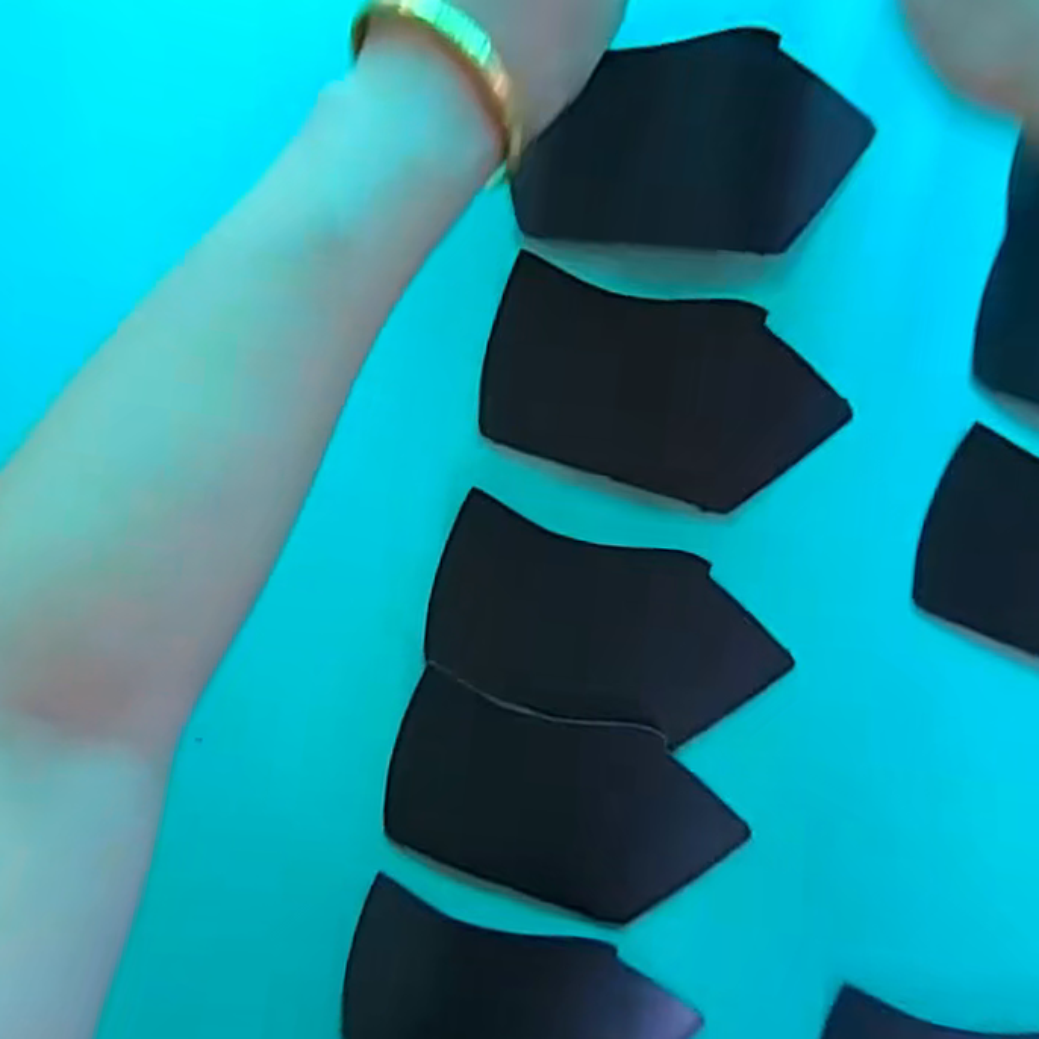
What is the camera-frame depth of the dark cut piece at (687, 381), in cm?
38.2
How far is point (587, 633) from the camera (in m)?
0.381
